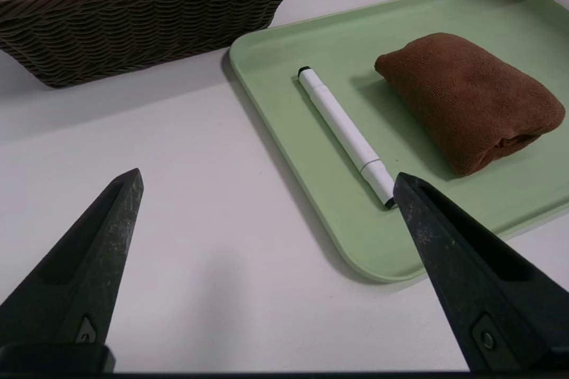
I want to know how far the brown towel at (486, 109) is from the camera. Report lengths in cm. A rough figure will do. 24
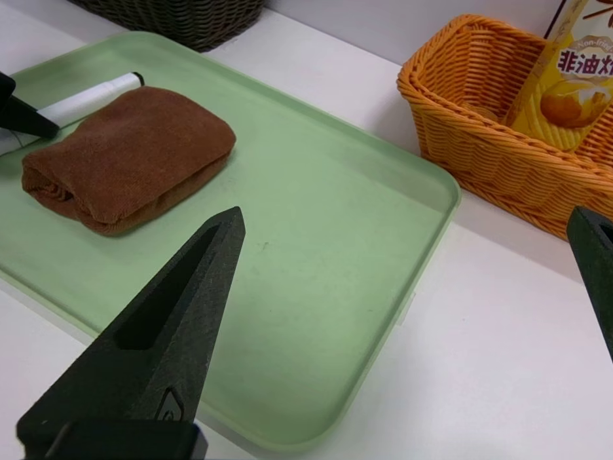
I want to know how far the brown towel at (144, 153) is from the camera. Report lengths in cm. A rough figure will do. 28
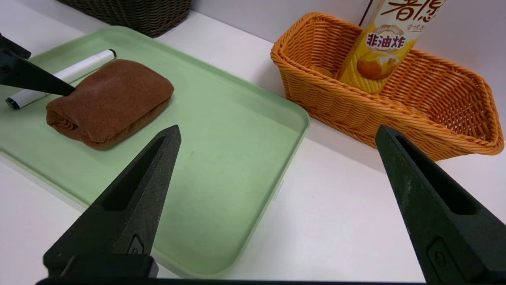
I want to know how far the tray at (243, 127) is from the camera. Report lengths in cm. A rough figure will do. 35
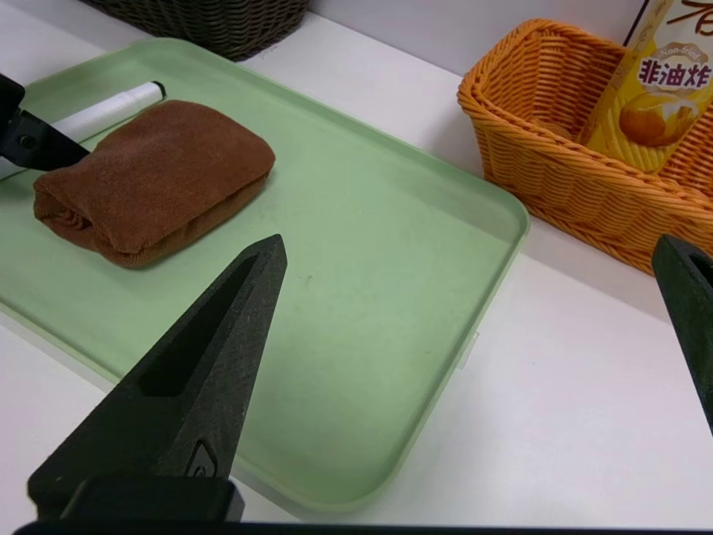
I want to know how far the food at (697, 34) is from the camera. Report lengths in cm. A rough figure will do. 28
